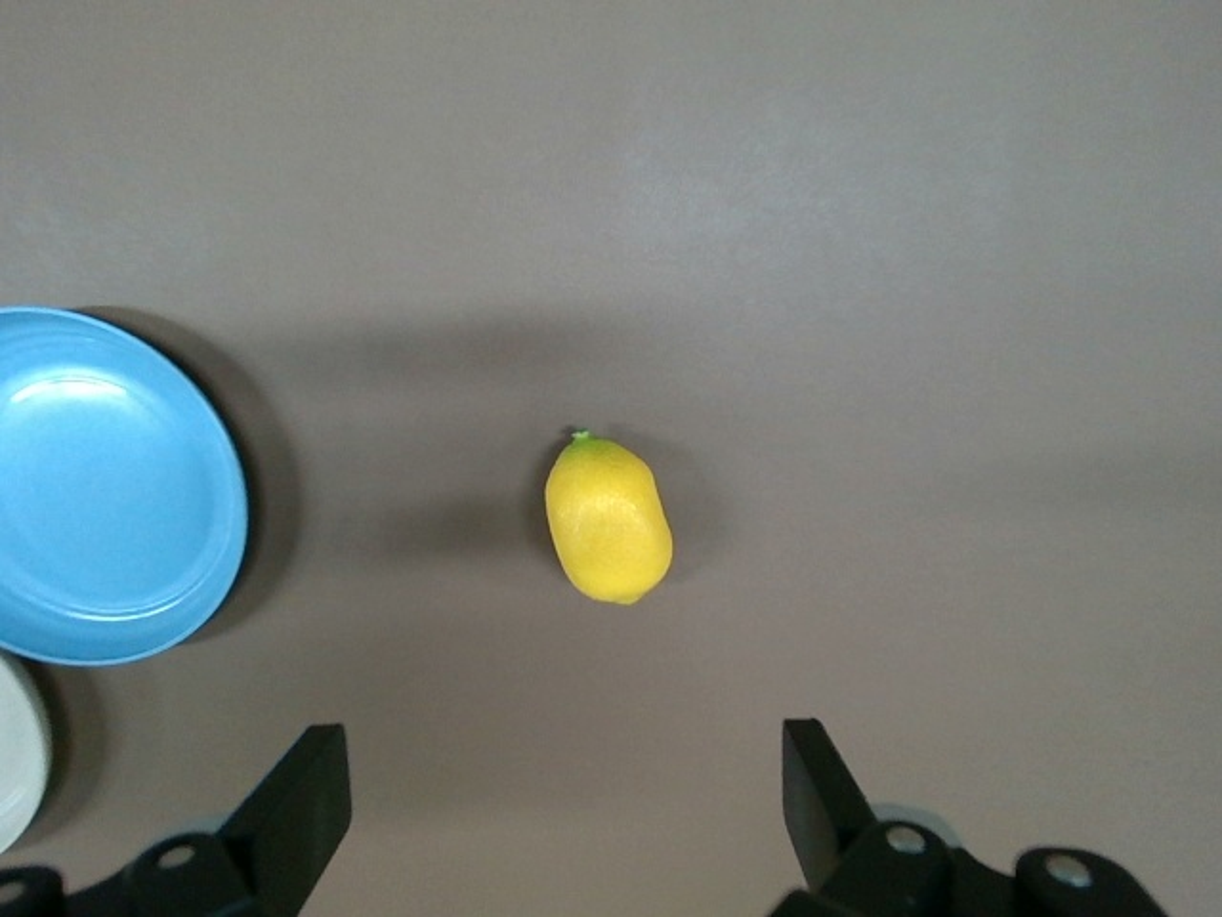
Is the blue plate at column 121, row 469's pixel x-coordinate greater than half the image width?
=> no
Where would you grab the blue plate at column 121, row 469, its right or left side, to pull it out toward the nearest side edge of the image?
=> left
